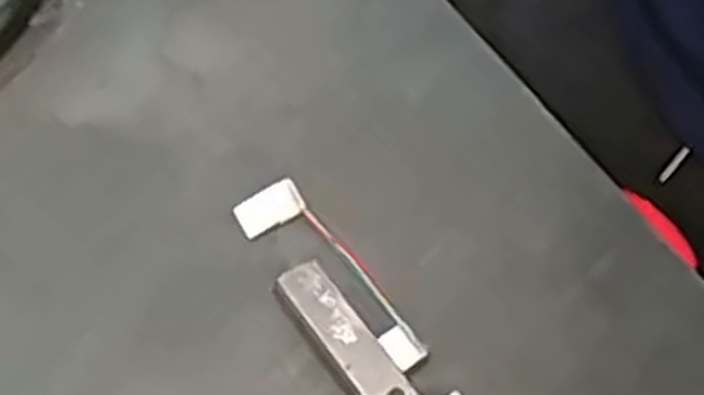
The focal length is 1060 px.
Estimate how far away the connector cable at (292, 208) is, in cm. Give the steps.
Edges: (256, 193), (405, 371)
True size: about 6.9 cm
Apparent size = sqrt((405 - 256)^2 + (371 - 193)^2) = 232 px
Depth = focal length * true size / apparent size = 1060 * 6.9 / 232 = 31.5 cm
